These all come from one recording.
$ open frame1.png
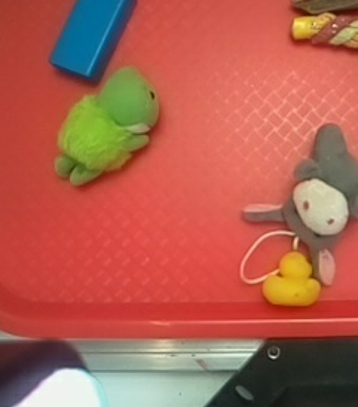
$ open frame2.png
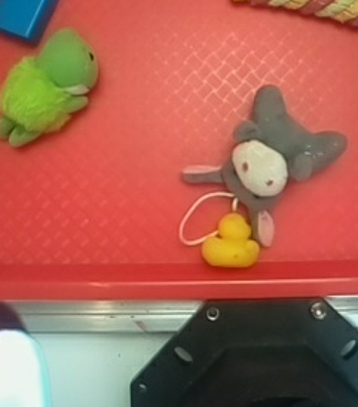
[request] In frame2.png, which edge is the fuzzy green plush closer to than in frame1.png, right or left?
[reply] Left.
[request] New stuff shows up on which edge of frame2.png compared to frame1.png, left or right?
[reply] Right.
